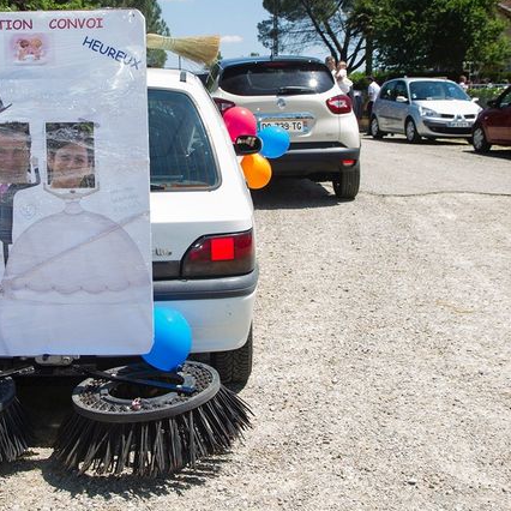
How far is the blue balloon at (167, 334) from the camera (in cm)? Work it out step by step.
Opposite edges: (176, 309), (160, 371)
Actual size ~ 27.7 cm
Size in pixels = sqrt((176 - 160)**2 + (371 - 309)**2) = 64 px
Focal length ~ 810 px
Depth = focal length * actual size / size in pixels = 810 * 27.7 / 64 = 350.6 cm
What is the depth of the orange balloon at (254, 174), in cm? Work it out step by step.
Opposite edges: (256, 153), (256, 190)
Actual size ~ 30.3 cm
Size in pixels = 190 - 153 = 37 px
Depth = focal length * actual size / size in pixels = 810 * 30.3 / 37 = 663.3 cm
